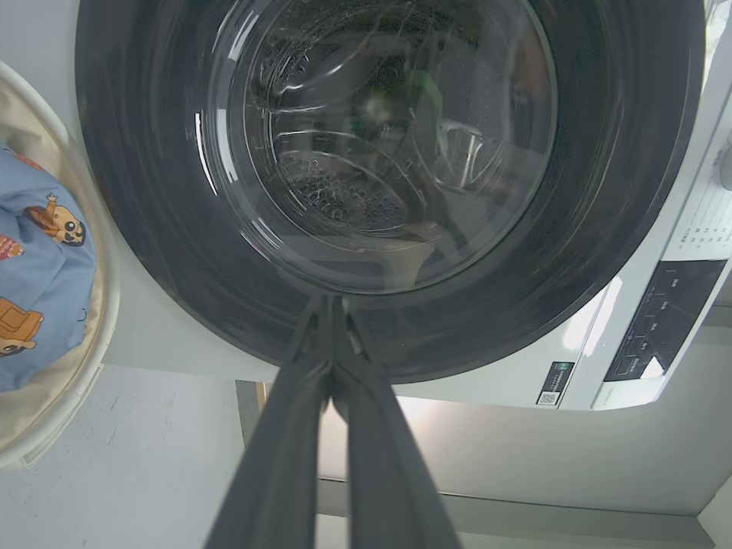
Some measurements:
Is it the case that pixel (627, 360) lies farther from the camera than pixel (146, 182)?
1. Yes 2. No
1
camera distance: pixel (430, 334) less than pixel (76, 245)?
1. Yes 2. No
2
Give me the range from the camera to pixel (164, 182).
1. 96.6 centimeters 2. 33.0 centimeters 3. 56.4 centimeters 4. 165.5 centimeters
2
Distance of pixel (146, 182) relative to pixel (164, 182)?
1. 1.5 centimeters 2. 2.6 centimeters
1
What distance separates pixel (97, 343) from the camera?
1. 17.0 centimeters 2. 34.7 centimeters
2
